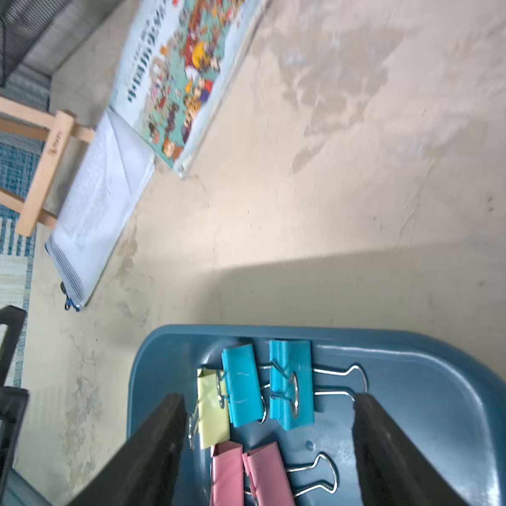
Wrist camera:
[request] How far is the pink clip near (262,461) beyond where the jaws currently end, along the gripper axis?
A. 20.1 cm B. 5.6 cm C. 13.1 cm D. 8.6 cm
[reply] B
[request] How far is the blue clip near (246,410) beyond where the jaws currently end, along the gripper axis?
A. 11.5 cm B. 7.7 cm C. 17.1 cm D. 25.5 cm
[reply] B
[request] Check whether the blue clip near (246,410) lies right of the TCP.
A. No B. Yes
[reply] A
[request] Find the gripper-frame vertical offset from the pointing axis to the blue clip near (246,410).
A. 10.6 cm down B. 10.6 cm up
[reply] A
